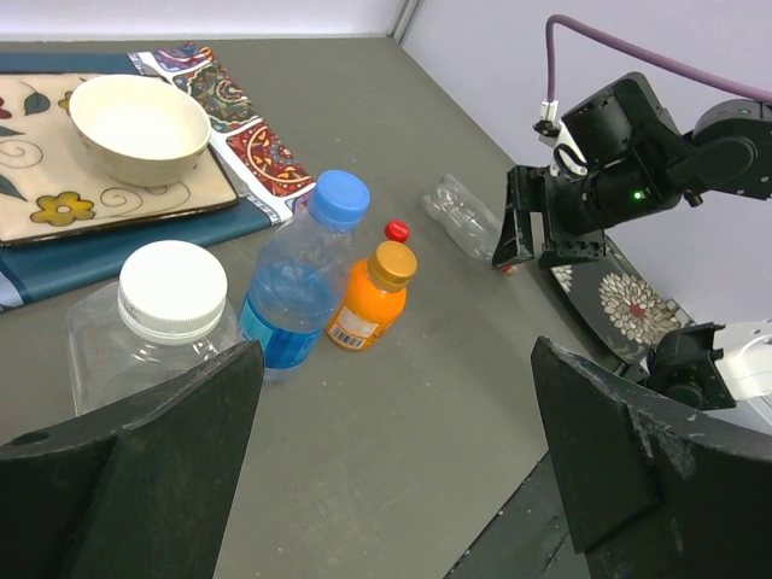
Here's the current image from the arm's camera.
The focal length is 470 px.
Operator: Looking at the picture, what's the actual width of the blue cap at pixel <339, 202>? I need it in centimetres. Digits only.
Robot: 3
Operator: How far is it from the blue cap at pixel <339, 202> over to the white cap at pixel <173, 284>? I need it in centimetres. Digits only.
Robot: 11
